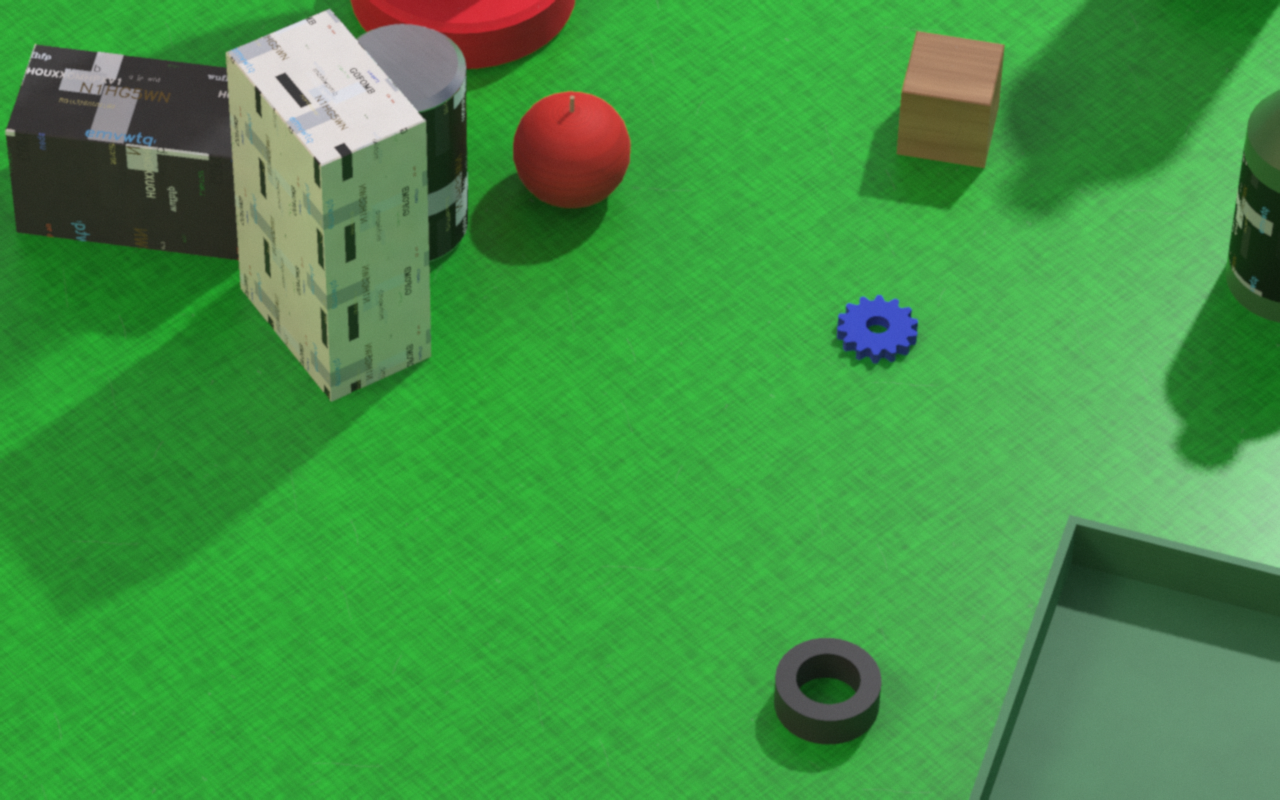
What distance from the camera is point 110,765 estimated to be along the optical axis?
7.988ft

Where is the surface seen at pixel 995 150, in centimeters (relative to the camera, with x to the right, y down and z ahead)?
(19.4, -13.6, 272.8)

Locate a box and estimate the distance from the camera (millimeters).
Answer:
[331,203], 2490 millimeters

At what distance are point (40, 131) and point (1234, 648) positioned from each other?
2.220 ft

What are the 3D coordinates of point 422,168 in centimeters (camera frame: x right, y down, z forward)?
(-10.9, -11.6, 251.2)

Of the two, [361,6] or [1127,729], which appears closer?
[1127,729]

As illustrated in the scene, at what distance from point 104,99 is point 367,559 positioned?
299 millimetres

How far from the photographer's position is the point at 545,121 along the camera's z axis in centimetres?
265.8

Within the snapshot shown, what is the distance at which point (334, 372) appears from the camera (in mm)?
2581

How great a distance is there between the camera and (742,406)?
259.9 centimetres

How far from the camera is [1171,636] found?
249.6cm

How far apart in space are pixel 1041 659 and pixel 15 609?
1.683ft

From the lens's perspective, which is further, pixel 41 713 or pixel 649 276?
pixel 649 276

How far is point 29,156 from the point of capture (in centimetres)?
262.8

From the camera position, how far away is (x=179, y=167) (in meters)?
2.617

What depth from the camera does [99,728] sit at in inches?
96.46

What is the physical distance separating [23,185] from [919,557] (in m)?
0.519
